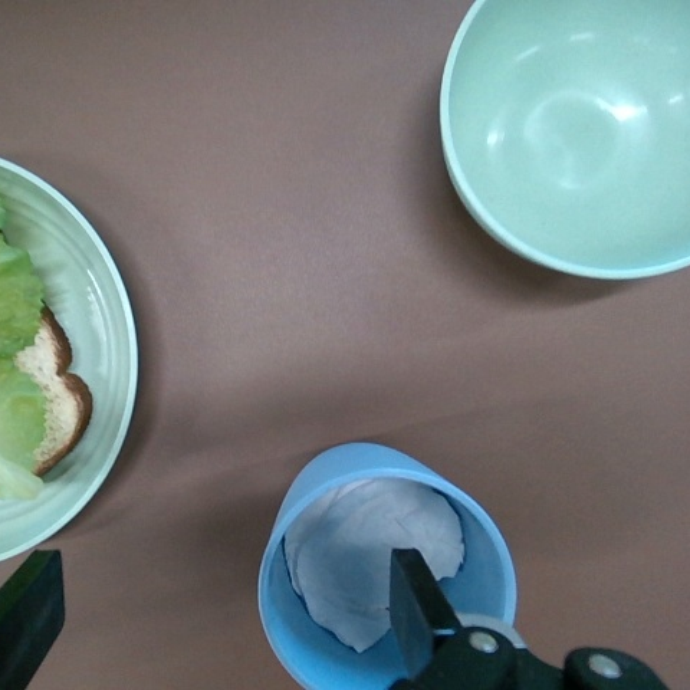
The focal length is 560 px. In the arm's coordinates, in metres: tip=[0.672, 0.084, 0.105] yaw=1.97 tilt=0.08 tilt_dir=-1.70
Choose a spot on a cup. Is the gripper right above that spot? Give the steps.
Cup: pixel (314, 657)
Spot straight below the gripper: (259, 466)
Offset right in the picture ≈ 0.025 m
Offset up in the picture ≈ -0.043 m
Picture right, in the arm's axes = (cos(yaw), sin(yaw)) = (cos(1.97), sin(1.97)) = (-0.389, 0.921)
Picture up, in the arm's axes = (-sin(yaw), cos(yaw)) = (-0.921, -0.389)
Move = offset right × picture right + offset up × picture up = 0.025 × (-0.389, 0.921) + (-0.043) × (-0.921, -0.389) = (0.030, 0.040) m
Target = tip + move = (0.672, 0.084) + (0.030, 0.040) = (0.702, 0.124) m
Length of the move = √(0.030² + 0.040²) = 0.050 m
Lined up (within 0.02 m)? 0.050 ≥ 0.02, so no
